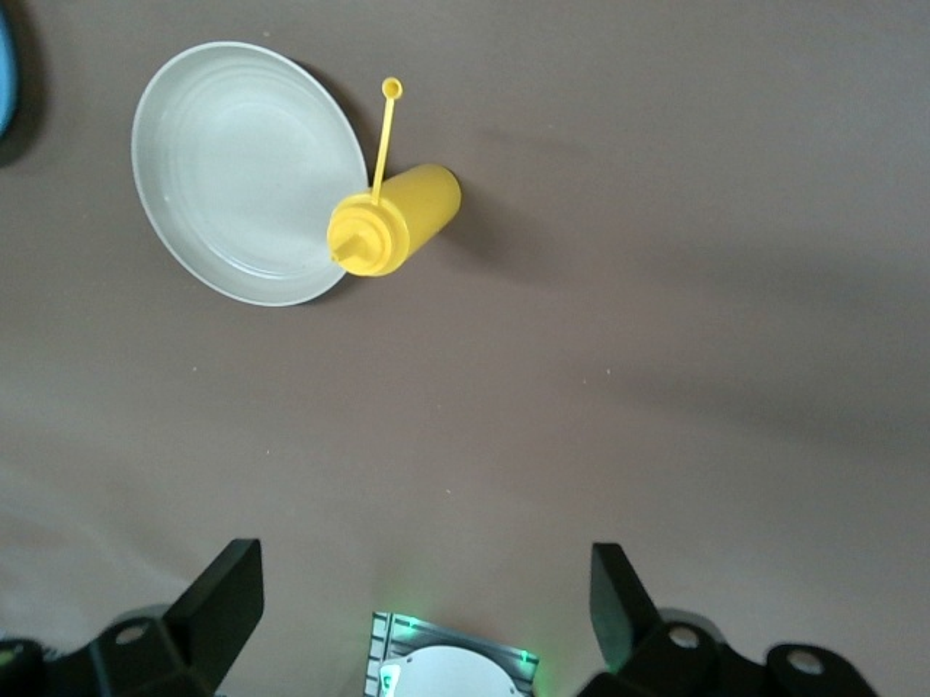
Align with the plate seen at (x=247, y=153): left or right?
left
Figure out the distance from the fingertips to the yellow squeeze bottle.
18.5 cm
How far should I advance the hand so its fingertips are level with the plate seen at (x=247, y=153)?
30.5 cm
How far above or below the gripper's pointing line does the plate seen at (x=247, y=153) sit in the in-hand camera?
up by 18.3 cm
